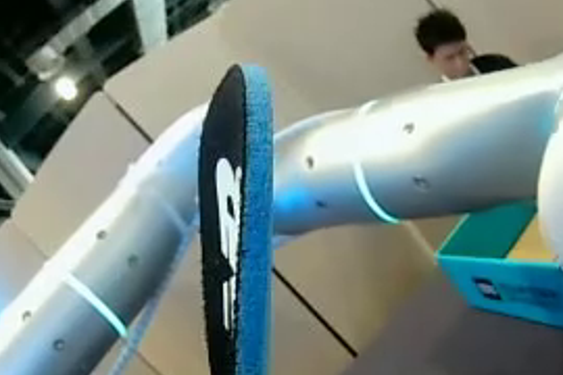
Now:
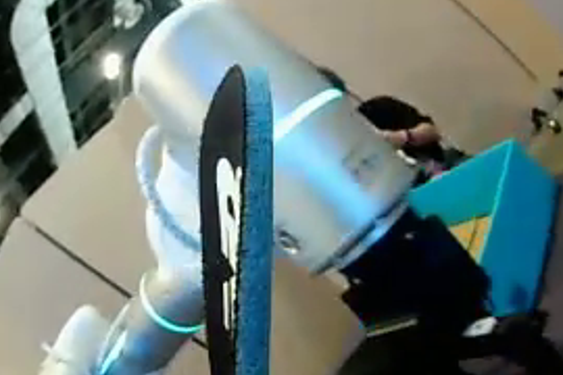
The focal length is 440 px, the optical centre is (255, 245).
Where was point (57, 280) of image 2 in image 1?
[126, 160]
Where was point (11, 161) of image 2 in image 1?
[98, 44]
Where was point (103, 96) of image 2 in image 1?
out of view
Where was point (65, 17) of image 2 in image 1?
out of view
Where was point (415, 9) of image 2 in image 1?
out of view
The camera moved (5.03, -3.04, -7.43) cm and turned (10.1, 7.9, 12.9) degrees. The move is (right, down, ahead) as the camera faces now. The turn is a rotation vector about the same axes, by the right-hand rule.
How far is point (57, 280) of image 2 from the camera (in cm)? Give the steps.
Same point in image 1: (126, 160)
Lens distortion: too large to triangulate
Depth by eye ≈ 167.9 cm
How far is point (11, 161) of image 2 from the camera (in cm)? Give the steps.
Same point in image 1: (98, 44)
Lens distortion: too large to triangulate
Depth by eye ≈ 567.8 cm
